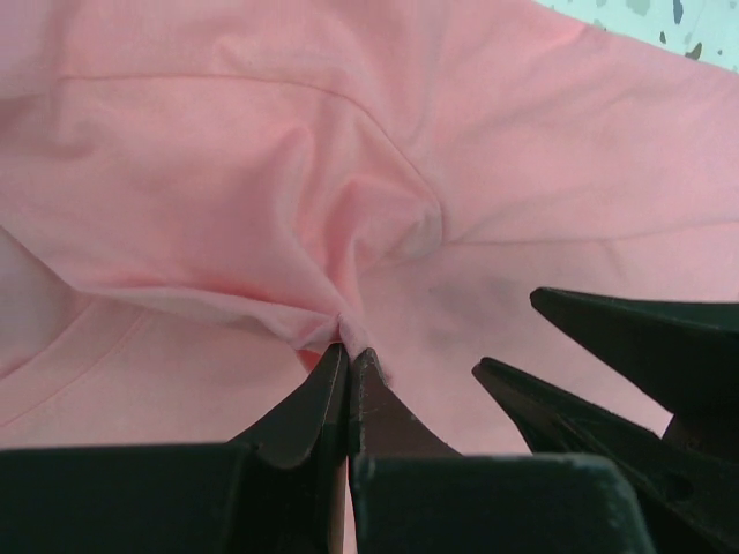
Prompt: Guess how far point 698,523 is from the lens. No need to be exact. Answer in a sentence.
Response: From where the picture was taken, point 698,523 is about 0.11m away.

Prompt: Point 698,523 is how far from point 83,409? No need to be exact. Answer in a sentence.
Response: The segment joining point 83,409 and point 698,523 has a length of 0.20m.

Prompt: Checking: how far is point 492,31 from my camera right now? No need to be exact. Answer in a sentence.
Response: Point 492,31 has a depth from the camera of 0.20m.

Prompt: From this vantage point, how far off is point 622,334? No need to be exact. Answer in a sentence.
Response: The estimated depth of point 622,334 from the camera is 0.18m.

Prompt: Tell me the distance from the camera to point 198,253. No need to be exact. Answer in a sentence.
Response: Point 198,253 appears at a camera distance of 0.16m.

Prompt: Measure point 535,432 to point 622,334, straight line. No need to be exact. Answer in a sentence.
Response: A string stretched from point 535,432 to point 622,334 would measure 0.05m.

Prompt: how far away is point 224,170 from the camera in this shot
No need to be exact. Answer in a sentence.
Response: From the look of it, point 224,170 is 0.16m from the camera.

